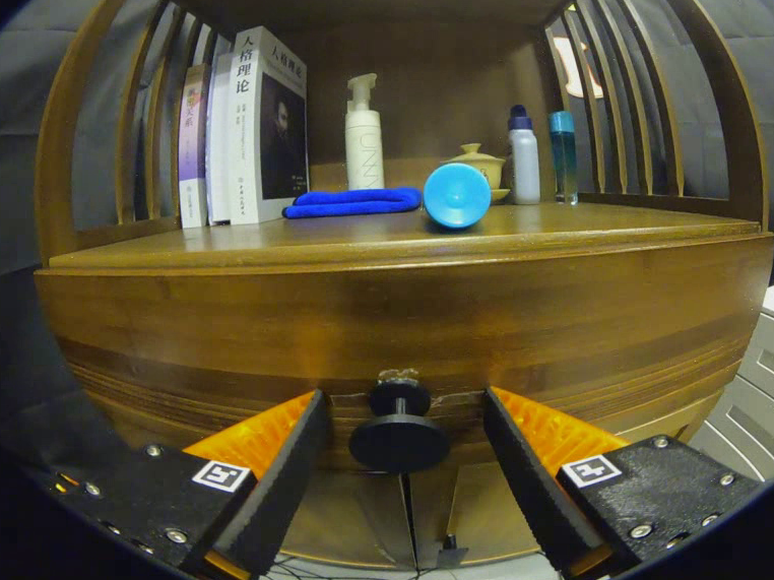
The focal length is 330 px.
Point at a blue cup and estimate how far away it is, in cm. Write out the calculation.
Pixel: (456, 196)
Endpoints: (425, 180), (486, 211)
Size in pixels = √((486 - 425)² + (211 - 180)²) = 68 px
Physical size ≈ 3.2 cm
Distance = focal length · physical size / size in pixels = 330 · 3.2 / 68 = 15.5 cm
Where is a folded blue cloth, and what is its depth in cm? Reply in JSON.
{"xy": [353, 203], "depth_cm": 32.6}
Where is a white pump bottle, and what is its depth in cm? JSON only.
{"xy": [364, 136], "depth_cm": 36.1}
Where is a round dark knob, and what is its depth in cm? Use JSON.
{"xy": [399, 436], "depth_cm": 10.3}
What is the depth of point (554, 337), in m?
0.133
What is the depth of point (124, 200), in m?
0.237
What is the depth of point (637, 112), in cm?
25.3
